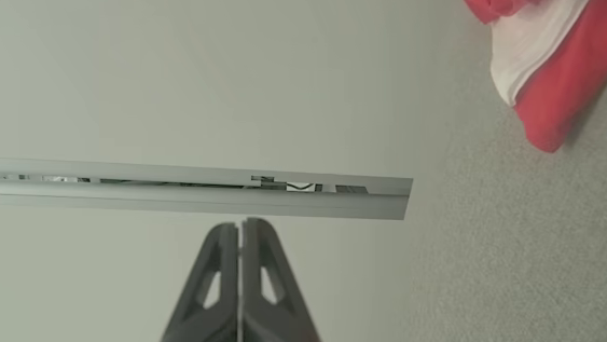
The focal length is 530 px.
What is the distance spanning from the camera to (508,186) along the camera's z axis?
0.290 meters

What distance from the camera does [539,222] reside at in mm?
256

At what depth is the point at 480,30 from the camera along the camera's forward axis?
0.341m

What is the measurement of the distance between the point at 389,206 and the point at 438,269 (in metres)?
0.398

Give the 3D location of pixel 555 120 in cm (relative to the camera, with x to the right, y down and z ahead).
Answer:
(10.3, -2.1, 23.2)

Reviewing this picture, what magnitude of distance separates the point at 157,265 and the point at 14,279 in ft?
0.762

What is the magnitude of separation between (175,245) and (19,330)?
1.058ft

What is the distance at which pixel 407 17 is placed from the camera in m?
0.654

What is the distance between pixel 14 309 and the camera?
81.7 centimetres

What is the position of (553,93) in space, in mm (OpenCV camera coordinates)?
(103, -33, 232)

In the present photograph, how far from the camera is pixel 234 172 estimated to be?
747mm

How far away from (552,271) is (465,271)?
0.329 ft

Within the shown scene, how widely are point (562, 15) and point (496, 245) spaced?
0.126 metres

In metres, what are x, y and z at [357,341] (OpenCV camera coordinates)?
(0.084, 0.279, 0.900)

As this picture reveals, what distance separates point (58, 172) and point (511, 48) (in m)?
0.655

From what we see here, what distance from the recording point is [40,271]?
788 mm

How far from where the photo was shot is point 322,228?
793mm

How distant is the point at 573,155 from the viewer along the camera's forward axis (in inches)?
9.25
